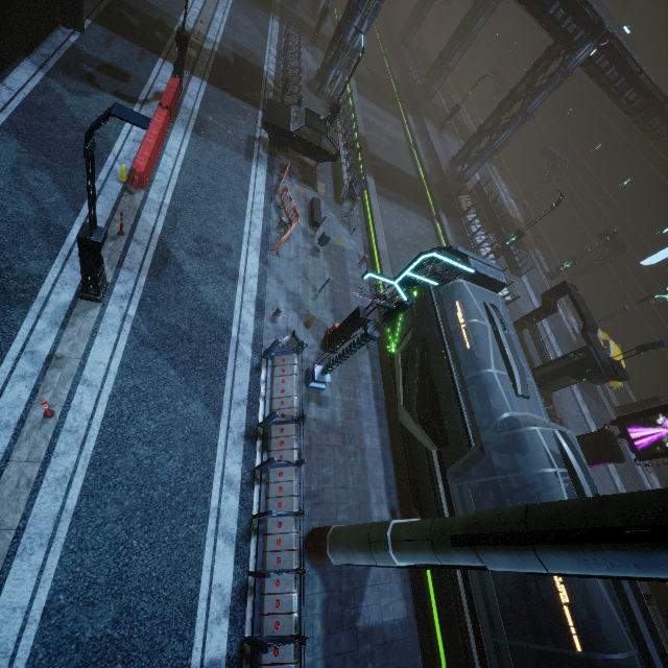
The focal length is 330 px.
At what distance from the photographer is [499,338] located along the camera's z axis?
10.6 meters

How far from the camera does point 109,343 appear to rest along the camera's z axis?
9039 millimetres

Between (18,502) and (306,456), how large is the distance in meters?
6.57

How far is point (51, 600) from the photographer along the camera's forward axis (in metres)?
6.36

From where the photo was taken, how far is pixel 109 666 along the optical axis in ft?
20.7

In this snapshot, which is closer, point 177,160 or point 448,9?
point 177,160

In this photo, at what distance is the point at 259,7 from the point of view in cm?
2605

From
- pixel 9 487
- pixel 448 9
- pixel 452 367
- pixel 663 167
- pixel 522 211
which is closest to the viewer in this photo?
pixel 9 487

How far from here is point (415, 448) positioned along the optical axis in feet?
37.0

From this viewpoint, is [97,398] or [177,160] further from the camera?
[177,160]

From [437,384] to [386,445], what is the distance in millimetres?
2969

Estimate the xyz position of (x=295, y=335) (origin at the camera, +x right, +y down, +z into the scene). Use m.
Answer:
(-1.35, 0.06, 11.84)

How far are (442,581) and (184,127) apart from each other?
1954 cm

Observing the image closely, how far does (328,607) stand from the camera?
8.59m

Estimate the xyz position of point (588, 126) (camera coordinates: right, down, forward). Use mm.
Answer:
(25705, -20955, 33781)

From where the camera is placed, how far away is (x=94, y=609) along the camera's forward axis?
6586 millimetres

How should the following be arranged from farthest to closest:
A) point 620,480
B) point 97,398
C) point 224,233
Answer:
1. point 620,480
2. point 224,233
3. point 97,398

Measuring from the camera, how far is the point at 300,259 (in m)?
14.4

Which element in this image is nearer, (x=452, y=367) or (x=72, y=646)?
(x=72, y=646)

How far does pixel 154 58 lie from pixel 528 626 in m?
26.3

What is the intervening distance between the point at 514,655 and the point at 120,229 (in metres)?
16.7

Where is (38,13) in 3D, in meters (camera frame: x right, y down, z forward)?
(-11.23, -12.18, 12.68)

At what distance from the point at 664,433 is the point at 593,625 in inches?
416
